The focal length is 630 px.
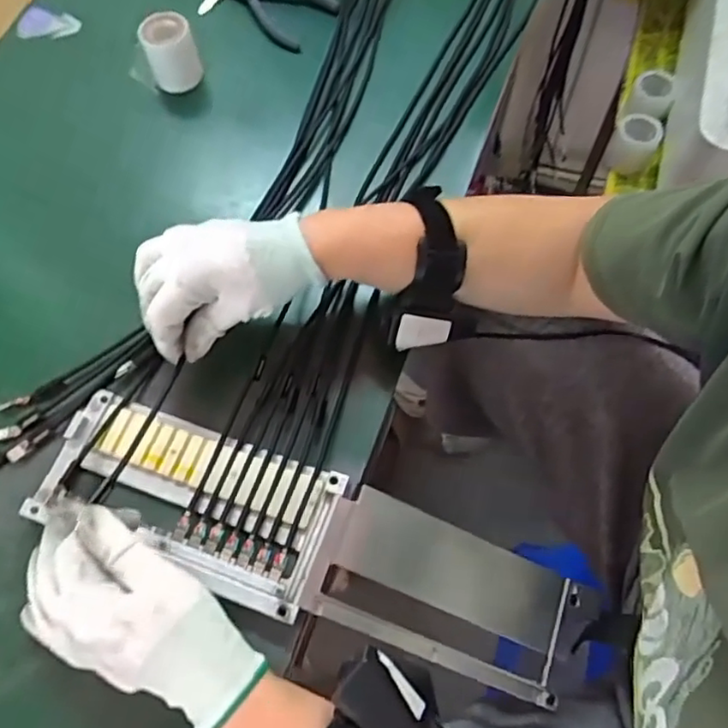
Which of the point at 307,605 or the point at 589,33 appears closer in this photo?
the point at 307,605

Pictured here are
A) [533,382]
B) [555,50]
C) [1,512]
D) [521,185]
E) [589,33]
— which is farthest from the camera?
[521,185]

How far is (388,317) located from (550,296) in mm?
120

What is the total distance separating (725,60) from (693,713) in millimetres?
662

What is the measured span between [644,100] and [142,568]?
2.467 ft

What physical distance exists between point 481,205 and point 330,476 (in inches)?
8.69

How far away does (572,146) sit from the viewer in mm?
1367

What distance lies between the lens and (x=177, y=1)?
676 mm

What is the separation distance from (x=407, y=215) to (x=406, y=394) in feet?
1.614

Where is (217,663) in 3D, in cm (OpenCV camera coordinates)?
(-8.0, 16.3, 34.1)

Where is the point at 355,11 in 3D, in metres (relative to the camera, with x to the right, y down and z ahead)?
(-0.009, -0.365, 0.648)

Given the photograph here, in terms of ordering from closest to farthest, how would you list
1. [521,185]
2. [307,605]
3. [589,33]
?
[307,605] < [589,33] < [521,185]

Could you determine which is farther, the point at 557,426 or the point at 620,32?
the point at 620,32

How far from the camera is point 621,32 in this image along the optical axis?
112.8 centimetres

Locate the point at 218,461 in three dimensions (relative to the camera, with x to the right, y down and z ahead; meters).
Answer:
(-0.103, 0.069, 0.445)

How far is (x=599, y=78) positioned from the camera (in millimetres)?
1220

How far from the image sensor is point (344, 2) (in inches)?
25.23

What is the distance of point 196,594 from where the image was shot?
35.5 centimetres

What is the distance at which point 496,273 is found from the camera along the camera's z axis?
1.473ft

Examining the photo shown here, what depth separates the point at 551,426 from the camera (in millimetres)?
533

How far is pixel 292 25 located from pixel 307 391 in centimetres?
39.9

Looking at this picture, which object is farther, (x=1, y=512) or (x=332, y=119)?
(x=332, y=119)

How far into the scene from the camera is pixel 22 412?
0.469 meters
